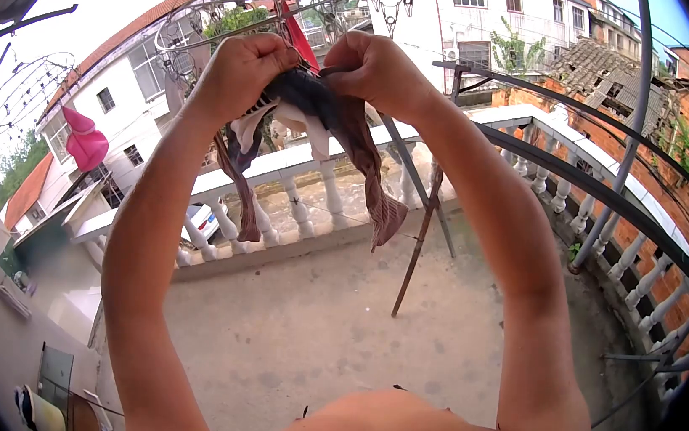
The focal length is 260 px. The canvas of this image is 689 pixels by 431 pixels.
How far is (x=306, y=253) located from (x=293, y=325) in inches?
22.29

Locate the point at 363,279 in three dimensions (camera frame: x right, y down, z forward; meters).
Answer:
(0.128, 0.427, 1.685)

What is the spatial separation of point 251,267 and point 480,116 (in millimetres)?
1982

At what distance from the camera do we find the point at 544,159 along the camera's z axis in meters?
0.370

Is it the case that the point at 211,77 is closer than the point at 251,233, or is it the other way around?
the point at 211,77

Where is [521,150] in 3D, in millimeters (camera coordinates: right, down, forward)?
(348, -121, 407)

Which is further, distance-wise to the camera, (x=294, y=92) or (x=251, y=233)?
(x=251, y=233)

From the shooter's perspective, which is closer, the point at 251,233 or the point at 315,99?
the point at 315,99

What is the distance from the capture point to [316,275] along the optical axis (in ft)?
5.884

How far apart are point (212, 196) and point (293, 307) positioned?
0.908m

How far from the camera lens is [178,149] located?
17.6 cm

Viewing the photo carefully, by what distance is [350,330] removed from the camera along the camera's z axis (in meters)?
1.452

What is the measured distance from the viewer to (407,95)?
20.3 cm

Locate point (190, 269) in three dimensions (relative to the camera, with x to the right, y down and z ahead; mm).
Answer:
(-1195, 441, 1734)

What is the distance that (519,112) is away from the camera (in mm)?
1533

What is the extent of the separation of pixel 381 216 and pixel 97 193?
2.474m

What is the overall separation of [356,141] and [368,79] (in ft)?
0.271

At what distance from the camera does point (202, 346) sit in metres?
1.362

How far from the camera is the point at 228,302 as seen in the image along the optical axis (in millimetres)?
1627

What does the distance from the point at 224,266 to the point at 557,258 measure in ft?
6.383

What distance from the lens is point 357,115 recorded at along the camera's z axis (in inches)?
9.86
